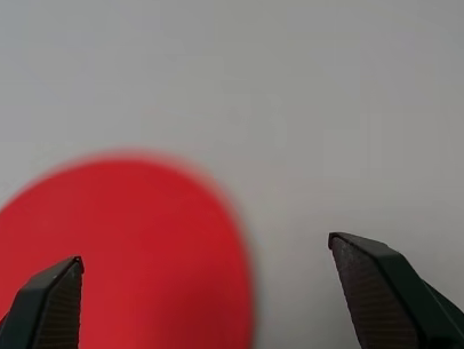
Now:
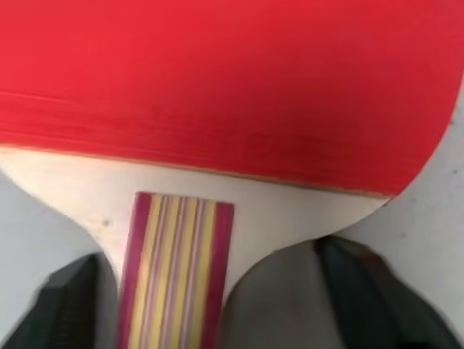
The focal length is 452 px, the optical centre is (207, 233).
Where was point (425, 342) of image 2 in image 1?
on the gripper
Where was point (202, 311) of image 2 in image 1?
out of view
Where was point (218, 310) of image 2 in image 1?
out of view
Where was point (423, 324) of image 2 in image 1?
on the gripper
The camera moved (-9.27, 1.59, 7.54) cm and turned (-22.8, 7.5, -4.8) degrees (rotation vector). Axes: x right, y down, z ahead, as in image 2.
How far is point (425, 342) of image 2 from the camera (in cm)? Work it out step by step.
Same point in image 1: it moves with the camera, so can't triangulate
Depth by eye ≈ 8.2 cm
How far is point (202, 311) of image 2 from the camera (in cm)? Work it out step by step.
Same point in image 1: out of view, so can't triangulate
Depth by eye ≈ 11.5 cm
